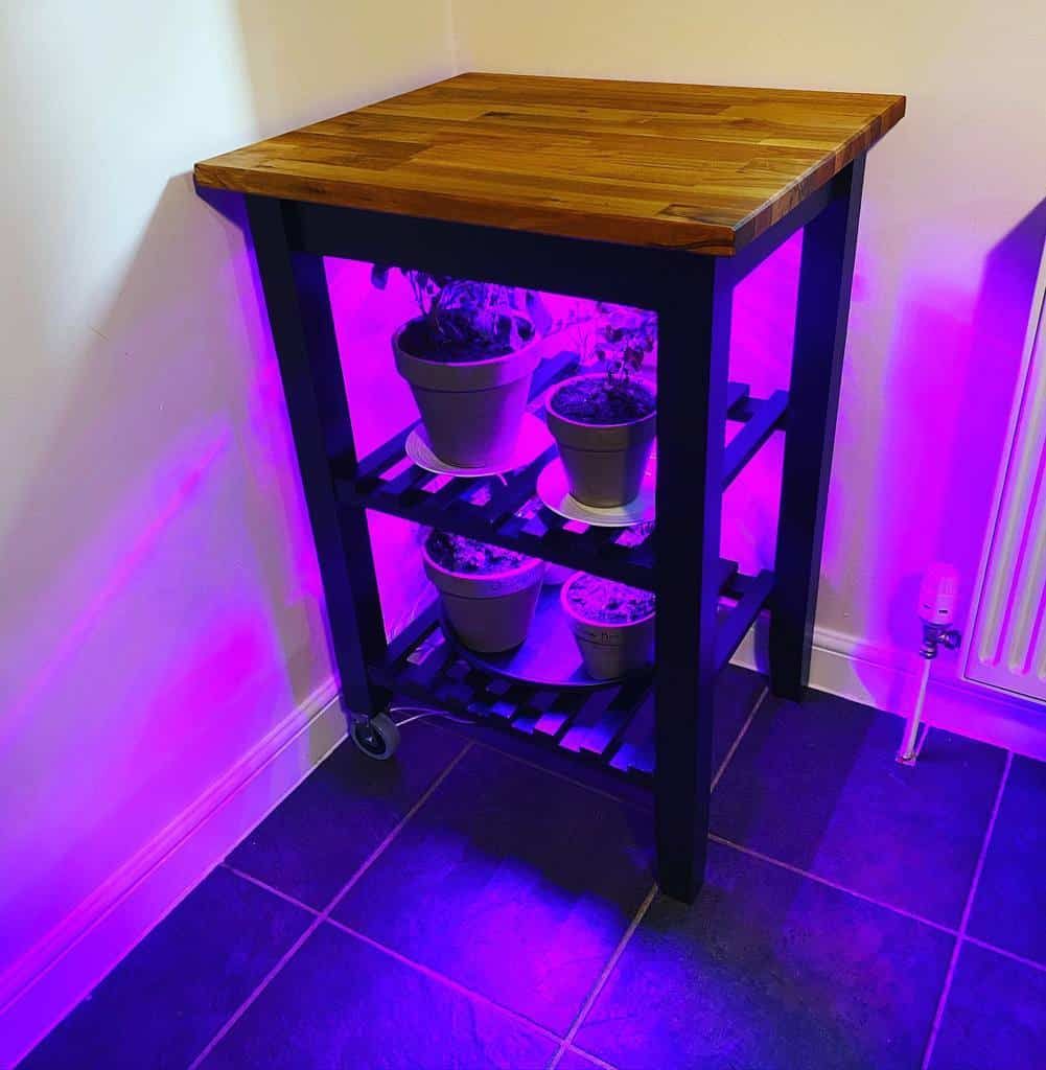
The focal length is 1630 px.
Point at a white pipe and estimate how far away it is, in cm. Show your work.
Location: (914, 719)
Endpoints: (905, 764), (928, 658)
Size in the image = sqrt((928 - 905)^2 + (764 - 658)^2) = 108 px
Real size ≈ 15.3 cm
Depth = focal length * real size / size in the image = 1630 * 15.3 / 108 = 230.9 cm
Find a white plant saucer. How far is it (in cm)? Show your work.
Location: (518, 458)
Endpoints: (408, 456), (551, 443)
Size in the image = sqrt((551 - 408)^2 + (456 - 443)^2) = 144 px
Real size ≈ 18.4 cm
Depth = focal length * real size / size in the image = 1630 * 18.4 / 144 = 208.3 cm
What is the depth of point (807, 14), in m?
1.948
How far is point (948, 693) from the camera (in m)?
2.334
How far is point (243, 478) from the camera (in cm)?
208.1
